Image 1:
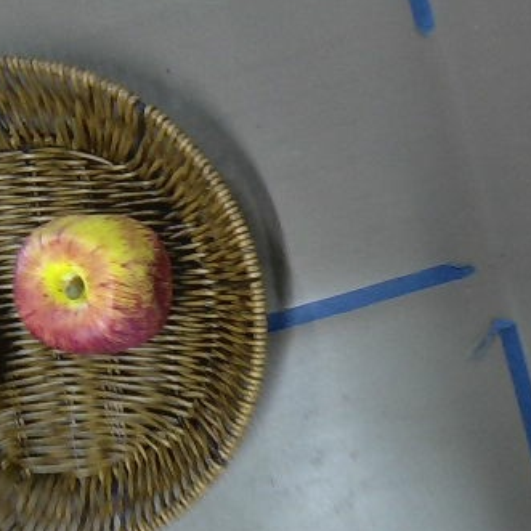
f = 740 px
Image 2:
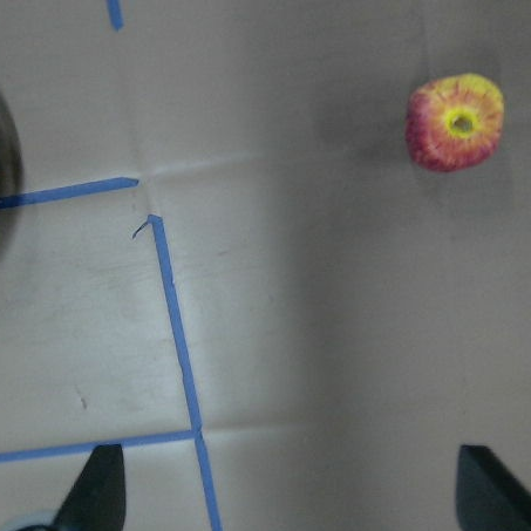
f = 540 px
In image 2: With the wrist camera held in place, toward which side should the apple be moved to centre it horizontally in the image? left
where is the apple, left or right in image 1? left
